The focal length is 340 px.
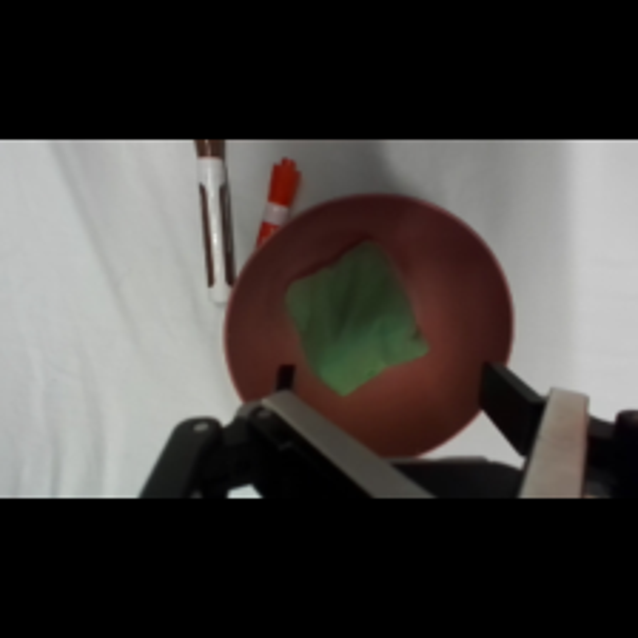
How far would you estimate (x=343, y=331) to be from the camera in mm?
253

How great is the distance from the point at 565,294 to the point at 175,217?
0.290 meters

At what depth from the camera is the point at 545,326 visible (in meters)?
0.266

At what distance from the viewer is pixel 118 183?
0.232 meters

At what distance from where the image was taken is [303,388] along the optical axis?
0.839ft

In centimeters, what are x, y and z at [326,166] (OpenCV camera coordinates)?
(0.4, -10.5, 23.0)

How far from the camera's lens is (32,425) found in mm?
288

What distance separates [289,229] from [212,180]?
2.83 inches

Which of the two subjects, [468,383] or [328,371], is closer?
[468,383]

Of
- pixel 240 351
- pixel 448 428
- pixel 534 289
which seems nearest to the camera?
pixel 240 351

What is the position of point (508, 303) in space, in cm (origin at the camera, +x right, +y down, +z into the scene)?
(11.2, -1.2, 20.4)

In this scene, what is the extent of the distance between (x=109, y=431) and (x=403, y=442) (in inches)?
9.49

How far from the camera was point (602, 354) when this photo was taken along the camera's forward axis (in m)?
0.273

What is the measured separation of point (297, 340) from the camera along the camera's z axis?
25.4 centimetres

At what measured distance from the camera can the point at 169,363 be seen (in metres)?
0.272

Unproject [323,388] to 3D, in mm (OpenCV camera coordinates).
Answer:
(2, 50, 263)

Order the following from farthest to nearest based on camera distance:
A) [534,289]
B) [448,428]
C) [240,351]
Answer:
[534,289]
[448,428]
[240,351]

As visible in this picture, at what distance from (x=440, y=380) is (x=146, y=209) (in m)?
0.240

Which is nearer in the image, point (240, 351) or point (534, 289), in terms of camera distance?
point (240, 351)

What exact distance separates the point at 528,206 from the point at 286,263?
0.172m

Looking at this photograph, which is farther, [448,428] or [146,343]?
[146,343]

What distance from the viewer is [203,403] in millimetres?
284

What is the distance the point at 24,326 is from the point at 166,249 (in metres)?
0.129
